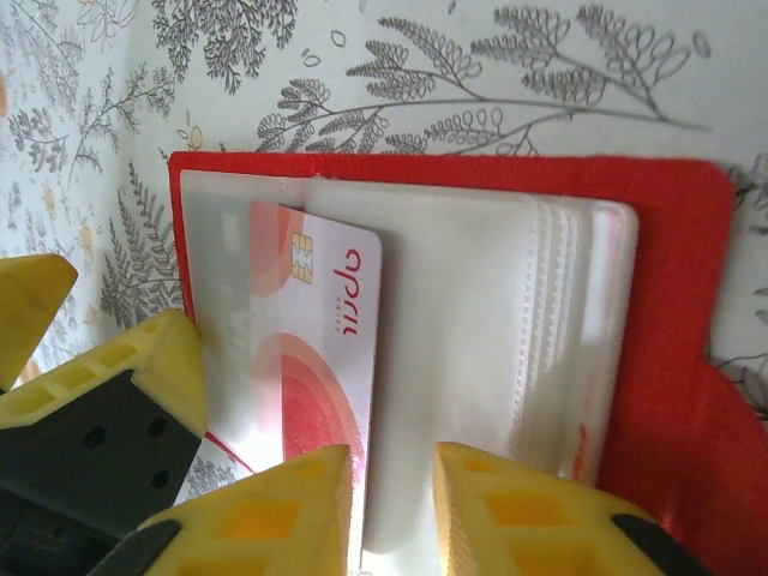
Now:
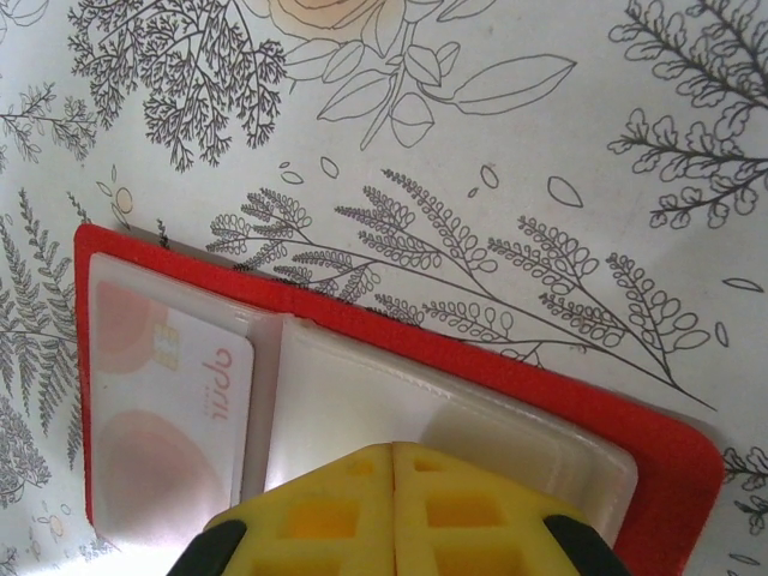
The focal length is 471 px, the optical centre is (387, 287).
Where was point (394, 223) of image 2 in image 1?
[392, 65]
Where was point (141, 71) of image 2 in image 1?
[200, 22]
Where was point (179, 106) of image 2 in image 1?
[227, 38]
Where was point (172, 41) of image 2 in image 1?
out of view
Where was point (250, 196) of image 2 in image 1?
[283, 91]
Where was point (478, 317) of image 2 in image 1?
[471, 123]
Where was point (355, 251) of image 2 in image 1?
[366, 104]
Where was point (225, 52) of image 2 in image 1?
out of view
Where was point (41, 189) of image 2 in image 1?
[142, 154]
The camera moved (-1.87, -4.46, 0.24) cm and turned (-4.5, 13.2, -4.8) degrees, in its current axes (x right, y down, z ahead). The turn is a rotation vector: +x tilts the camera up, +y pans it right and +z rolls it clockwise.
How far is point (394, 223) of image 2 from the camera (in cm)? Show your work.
In image 1: (392, 65)
Lens distortion: small
With the camera's turn undone = (392, 65) rotated by (4.5, -13.2, 4.8) degrees = (301, 9)
Disparity in y = 9 − 223 = -214 px
Pixels from centre = 9 − 287 = -278 px
Depth = (focal length × move down − pixels from centre × move ahead) ÷ disparity = (471 × (-4.46) − (-278) × 0.24) ÷ (-214) = (-2100.66 − (-66.72)) ÷ (-214) = -2033.94 ÷ (-214) = 9.5 cm
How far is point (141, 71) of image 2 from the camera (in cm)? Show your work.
In image 1: (200, 22)
Lens distortion: small
With the camera's turn undone = (200, 22) rotated by (4.5, -13.2, 4.8) degrees = (74, -92)
Disparity in y = -92 − 71 = -163 px
Pixels from centre = -92 − 287 = -379 px
Depth = (focal length × move down − pixels from centre × move ahead) ÷ disparity = (471 × (-4.46) − (-379) × 0.24) ÷ (-163) = (-2100.66 − (-90.96)) ÷ (-163) = -2009.7 ÷ (-163) = 12.3 cm
